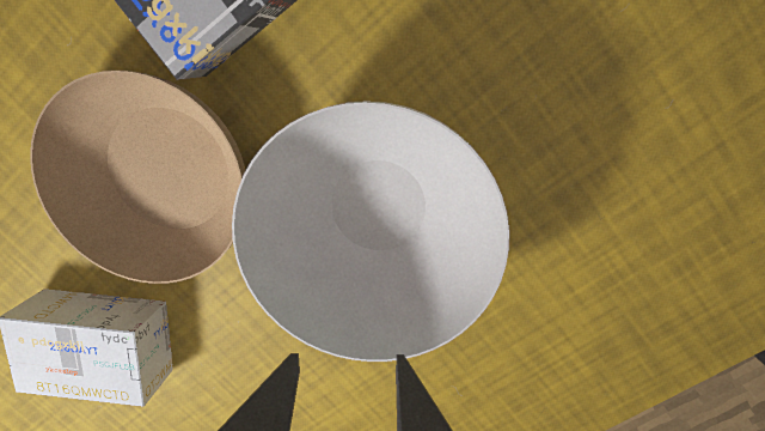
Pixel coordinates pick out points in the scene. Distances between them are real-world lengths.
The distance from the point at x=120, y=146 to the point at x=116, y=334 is 122 mm.
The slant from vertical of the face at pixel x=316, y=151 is 45 degrees.
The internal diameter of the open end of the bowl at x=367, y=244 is 141 mm.
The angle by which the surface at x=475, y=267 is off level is 64 degrees.
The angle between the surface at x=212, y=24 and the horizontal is 0 degrees.
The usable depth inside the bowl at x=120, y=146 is 35 mm.
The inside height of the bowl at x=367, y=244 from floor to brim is 63 mm.
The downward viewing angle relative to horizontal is 70 degrees.
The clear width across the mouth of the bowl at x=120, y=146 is 125 mm.
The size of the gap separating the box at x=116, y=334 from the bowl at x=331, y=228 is 104 mm.
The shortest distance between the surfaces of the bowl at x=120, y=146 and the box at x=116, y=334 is 36 mm.
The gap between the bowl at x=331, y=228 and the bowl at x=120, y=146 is 9 mm.
